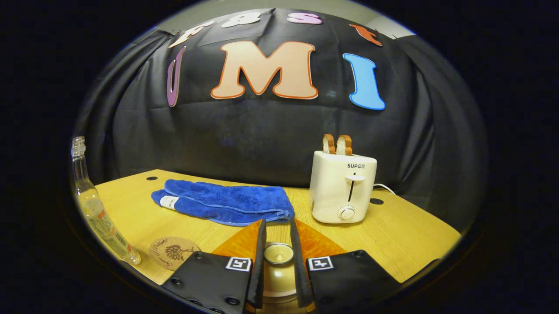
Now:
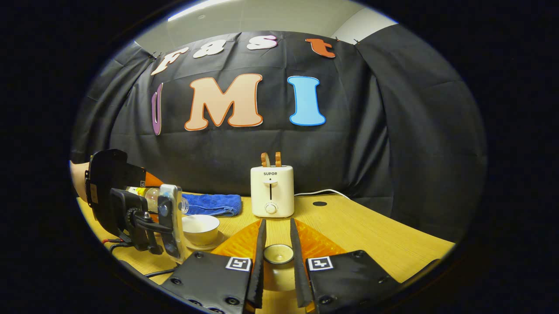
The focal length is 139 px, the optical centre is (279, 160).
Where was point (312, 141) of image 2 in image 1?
[371, 127]
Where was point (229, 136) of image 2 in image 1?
[273, 108]
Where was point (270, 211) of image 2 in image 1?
[347, 217]
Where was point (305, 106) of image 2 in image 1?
[364, 86]
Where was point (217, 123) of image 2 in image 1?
[258, 90]
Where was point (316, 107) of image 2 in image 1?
[376, 90]
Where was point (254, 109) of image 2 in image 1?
[308, 80]
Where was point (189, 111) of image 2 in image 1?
[219, 76]
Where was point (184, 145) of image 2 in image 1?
[208, 118]
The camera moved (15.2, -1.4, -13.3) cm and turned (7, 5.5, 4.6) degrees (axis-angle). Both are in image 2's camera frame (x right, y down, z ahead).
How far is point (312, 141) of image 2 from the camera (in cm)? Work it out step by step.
In image 1: (371, 127)
Lens distortion: too large to triangulate
Depth ≈ 61.9 cm
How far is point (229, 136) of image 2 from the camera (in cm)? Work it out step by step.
In image 1: (273, 108)
Lens distortion: too large to triangulate
Depth ≈ 59.8 cm
